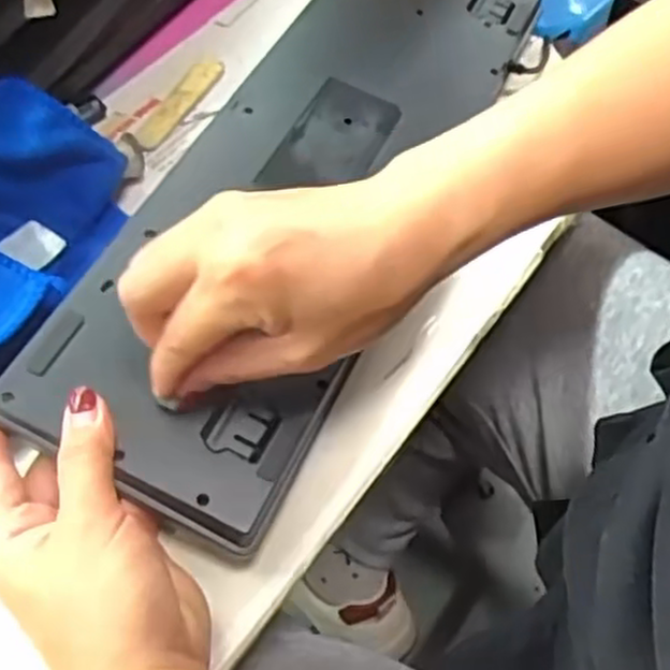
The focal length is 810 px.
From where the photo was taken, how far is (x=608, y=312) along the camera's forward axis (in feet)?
1.656

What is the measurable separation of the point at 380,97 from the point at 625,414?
0.235m

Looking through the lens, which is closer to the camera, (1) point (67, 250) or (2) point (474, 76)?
(1) point (67, 250)

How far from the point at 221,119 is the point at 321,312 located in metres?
0.198

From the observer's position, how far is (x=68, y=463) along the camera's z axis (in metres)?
0.325

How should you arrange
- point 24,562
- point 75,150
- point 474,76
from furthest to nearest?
1. point 474,76
2. point 75,150
3. point 24,562

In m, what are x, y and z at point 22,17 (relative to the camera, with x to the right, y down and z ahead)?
(-0.181, -0.183, 0.456)

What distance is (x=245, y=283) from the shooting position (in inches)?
11.41

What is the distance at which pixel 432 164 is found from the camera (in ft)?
1.063

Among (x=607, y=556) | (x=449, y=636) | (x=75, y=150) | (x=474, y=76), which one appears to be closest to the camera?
(x=607, y=556)

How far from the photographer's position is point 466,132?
334 millimetres

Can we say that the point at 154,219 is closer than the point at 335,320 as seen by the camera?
No

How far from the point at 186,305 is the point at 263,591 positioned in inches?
5.43

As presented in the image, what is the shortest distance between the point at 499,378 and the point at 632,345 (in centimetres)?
8.4

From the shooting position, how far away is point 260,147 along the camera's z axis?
1.458 feet

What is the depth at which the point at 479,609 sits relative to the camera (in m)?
1.030

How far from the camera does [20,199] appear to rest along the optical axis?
0.441m

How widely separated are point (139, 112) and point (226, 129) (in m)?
0.122

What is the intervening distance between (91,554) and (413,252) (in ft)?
0.540

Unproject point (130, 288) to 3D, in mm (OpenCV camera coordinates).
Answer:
(-79, -18, 310)

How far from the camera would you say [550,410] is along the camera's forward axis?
51.6cm

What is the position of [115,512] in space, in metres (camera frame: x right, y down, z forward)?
(-0.085, 0.069, 0.311)

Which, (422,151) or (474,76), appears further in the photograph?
(474,76)
